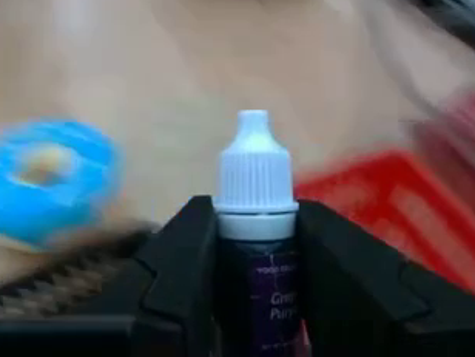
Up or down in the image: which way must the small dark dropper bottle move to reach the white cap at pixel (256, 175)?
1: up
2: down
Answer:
1: up
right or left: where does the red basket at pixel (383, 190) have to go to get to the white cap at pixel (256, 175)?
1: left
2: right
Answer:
1: left
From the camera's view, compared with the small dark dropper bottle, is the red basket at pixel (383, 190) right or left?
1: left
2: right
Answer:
2: right
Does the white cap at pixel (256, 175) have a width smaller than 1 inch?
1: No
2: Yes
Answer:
2: Yes
